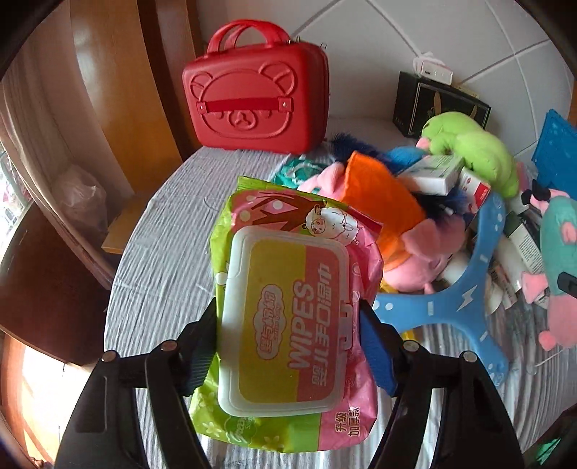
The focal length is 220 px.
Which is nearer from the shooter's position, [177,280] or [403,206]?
[403,206]

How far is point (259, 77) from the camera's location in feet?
0.97

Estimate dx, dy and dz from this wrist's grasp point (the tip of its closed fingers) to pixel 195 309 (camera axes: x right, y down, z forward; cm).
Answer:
(-11.4, 4.7, 12.1)

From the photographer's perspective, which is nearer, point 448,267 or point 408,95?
point 448,267

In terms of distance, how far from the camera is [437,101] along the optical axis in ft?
1.25

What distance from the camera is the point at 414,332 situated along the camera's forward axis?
21.2cm

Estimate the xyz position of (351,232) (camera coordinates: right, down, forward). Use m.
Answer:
(0.034, -0.006, 0.114)

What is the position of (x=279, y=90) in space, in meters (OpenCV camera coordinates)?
(-0.014, -0.259, 0.308)

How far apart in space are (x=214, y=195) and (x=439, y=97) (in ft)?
1.94

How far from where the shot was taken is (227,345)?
0.09 meters

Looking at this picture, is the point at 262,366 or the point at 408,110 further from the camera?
the point at 408,110

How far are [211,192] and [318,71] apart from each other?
294mm

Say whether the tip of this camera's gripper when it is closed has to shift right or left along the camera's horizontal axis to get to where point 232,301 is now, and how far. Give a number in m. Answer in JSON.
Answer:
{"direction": "left", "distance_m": 0.023}

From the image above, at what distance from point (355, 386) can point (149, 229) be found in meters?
0.39

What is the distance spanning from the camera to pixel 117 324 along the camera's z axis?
0.775 ft

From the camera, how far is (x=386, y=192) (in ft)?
0.57

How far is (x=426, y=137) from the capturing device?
302 mm

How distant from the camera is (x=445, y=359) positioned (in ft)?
0.21

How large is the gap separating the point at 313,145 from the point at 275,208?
347mm

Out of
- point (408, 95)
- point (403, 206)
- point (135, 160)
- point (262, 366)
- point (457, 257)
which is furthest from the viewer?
point (135, 160)

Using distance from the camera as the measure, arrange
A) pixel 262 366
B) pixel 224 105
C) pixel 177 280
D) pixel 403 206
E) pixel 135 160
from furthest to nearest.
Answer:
1. pixel 135 160
2. pixel 224 105
3. pixel 177 280
4. pixel 403 206
5. pixel 262 366

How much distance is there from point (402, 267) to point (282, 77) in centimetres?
33.4

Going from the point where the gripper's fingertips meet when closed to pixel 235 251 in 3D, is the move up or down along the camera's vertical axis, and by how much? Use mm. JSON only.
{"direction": "up", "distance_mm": 31}

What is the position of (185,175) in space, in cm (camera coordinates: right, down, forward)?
(-22.2, -14.8, 43.0)

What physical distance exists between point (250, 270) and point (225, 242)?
1.9 centimetres

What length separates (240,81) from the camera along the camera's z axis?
31.0cm

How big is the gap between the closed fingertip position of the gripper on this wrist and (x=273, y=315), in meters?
0.04
